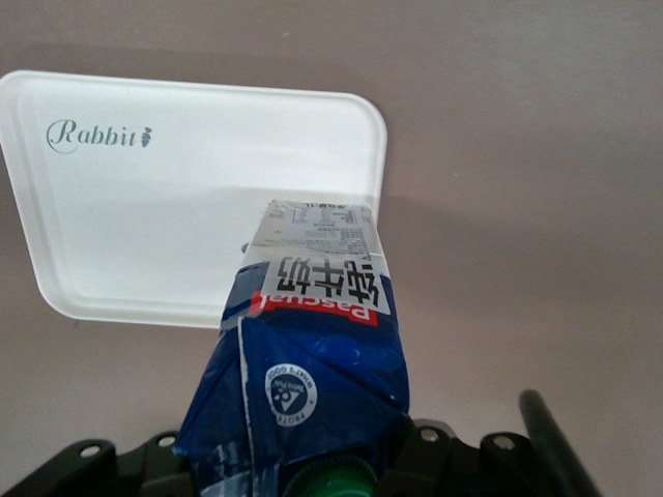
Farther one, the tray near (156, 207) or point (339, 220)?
the tray near (156, 207)
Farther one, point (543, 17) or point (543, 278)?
point (543, 278)
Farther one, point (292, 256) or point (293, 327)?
point (292, 256)
